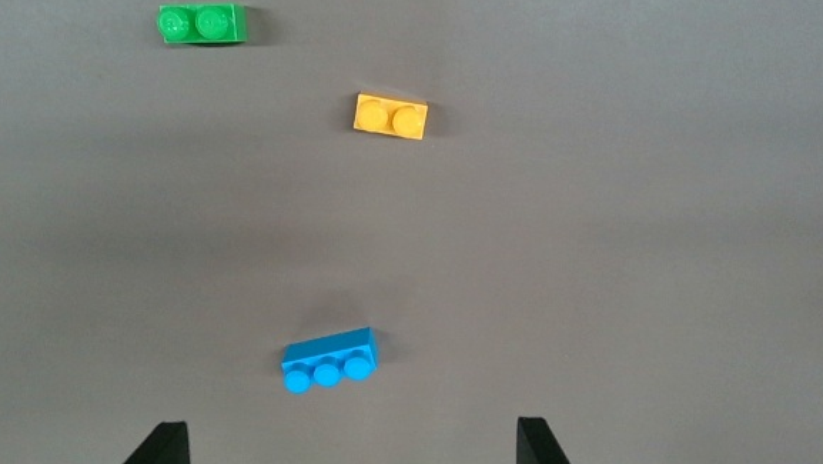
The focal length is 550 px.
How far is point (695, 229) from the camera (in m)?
0.566
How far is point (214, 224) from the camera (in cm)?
56.2
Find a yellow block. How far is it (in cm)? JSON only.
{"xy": [390, 114], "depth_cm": 49.2}
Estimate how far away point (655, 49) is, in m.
0.510
